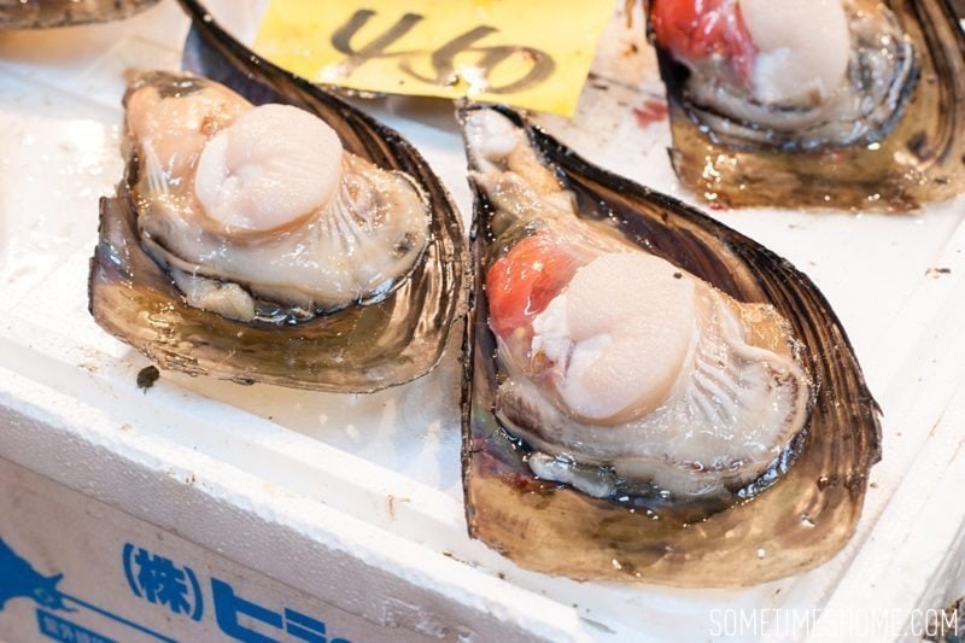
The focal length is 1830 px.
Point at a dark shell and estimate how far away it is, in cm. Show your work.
Pixel: (654, 524)
Opposite edges: (462, 115), (781, 574)
Span in the image = √((781 - 462)² + (574 - 115)²) = 559 px
Physical span ≈ 17.6 cm
Distance from the camera = focal length × physical span / span in the image = 1830 × 17.6 / 559 = 57.6 cm
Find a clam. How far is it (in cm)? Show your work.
Pixel: (648, 380)
Opposite edges: (460, 112), (803, 568)
Span in the image = √((803 - 460)² + (568 - 112)²) = 571 px
Physical span ≈ 18.2 cm
Distance from the camera = focal length × physical span / span in the image = 1830 × 18.2 / 571 = 58.3 cm
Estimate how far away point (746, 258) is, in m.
0.632
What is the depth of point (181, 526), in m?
0.619
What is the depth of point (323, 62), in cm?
74.2
